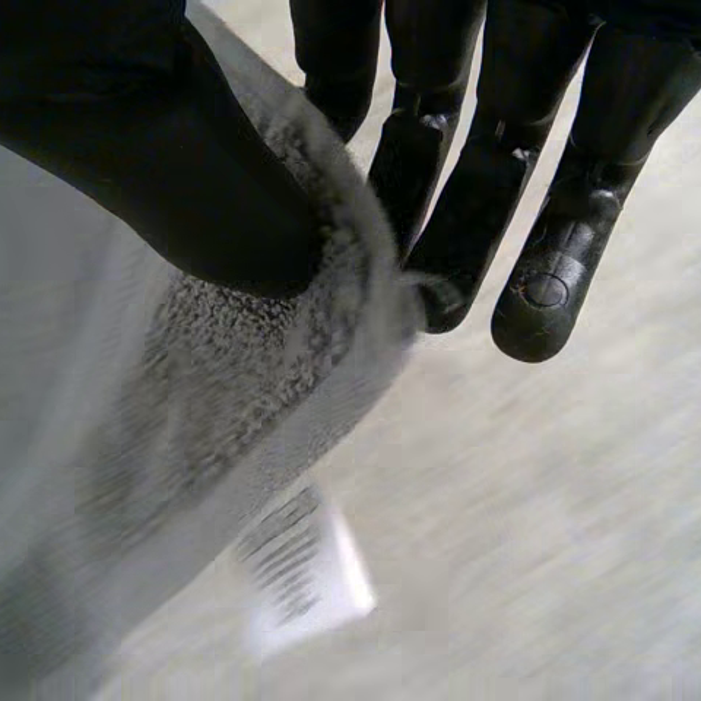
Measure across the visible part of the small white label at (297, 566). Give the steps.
Actual span ~ 10.1 cm
Edge pixels: (252, 585), (353, 543)
Span in pixels = sqrt((353 - 252)**2 + (585 - 543)**2) = 109 px
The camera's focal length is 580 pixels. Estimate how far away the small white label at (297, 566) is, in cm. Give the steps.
Depth = focal length * actual span / span in pixels = 580 * 10.1 / 109 = 53.7 cm
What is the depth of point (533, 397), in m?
0.61
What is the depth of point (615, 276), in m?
0.65
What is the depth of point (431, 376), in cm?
60.2
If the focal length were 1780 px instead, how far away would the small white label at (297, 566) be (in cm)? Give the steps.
Depth = focal length * actual span / span in pixels = 1780 * 10.1 / 109 = 164.9 cm
